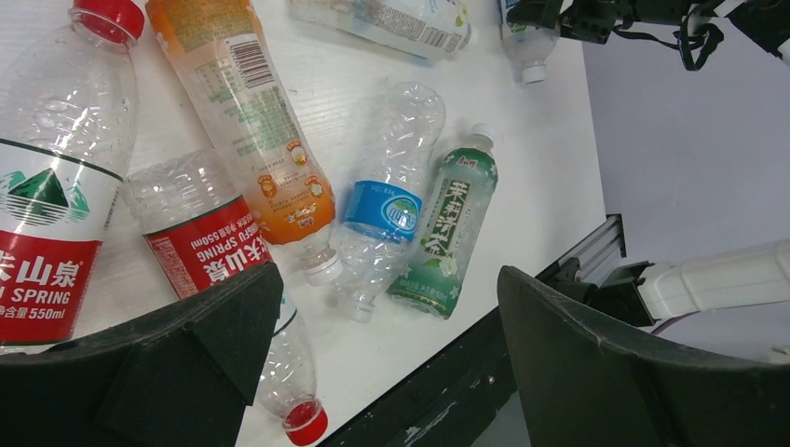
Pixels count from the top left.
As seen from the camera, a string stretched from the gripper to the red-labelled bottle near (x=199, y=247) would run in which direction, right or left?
left
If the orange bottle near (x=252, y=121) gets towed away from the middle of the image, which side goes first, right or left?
left
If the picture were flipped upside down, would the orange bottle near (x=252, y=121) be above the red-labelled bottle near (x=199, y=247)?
no
